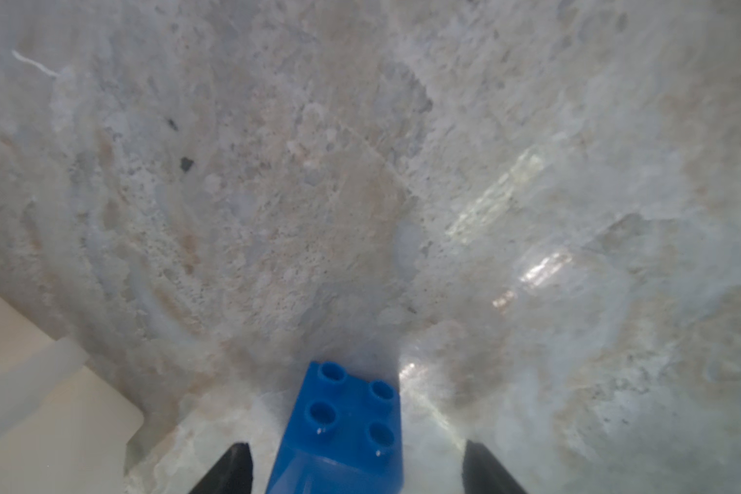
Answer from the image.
Quick one: lateral offset from the jaws to the blue four-stud brick at (x=333, y=468) (centimetres)? Number only. Positive means left.
0.8
Need depth of the blue four-stud brick at (x=333, y=468) from the camera. (Unit: centimetres) Number only.
8.1
